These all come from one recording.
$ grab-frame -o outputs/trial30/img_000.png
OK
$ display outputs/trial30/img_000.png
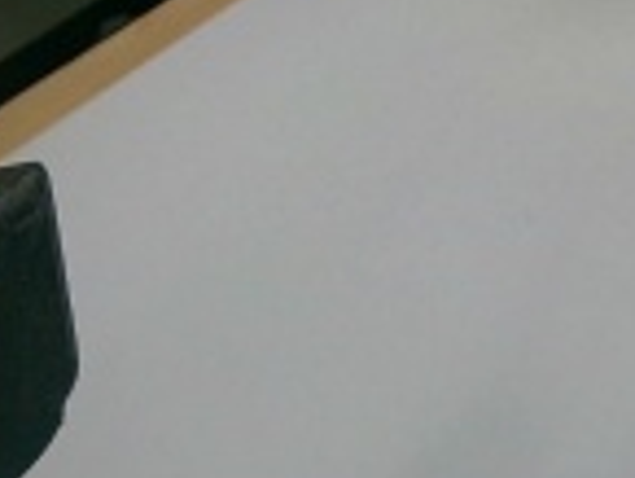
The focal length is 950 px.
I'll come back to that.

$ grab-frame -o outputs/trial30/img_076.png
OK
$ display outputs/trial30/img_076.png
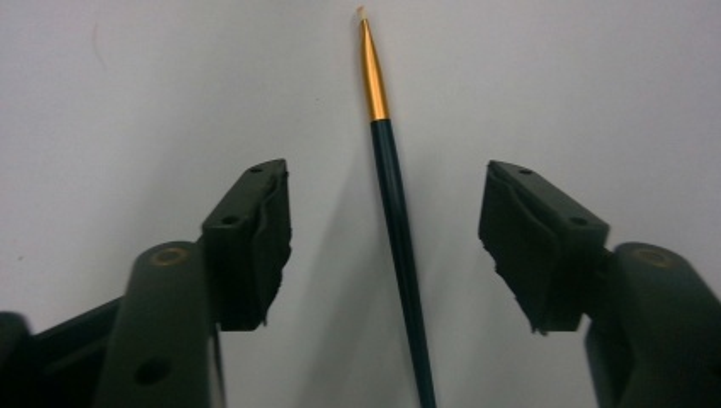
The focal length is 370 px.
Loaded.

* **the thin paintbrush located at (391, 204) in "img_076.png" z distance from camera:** 5 inches
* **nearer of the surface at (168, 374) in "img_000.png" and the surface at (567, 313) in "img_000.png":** the surface at (567, 313) in "img_000.png"
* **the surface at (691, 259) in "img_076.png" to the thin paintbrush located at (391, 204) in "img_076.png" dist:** 4 inches
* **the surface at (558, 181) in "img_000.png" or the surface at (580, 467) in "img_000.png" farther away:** the surface at (558, 181) in "img_000.png"
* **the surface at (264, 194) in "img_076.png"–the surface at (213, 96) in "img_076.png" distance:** 3 inches
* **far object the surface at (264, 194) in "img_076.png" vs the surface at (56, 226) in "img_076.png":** the surface at (56, 226) in "img_076.png"
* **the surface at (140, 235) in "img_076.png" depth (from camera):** 5 inches
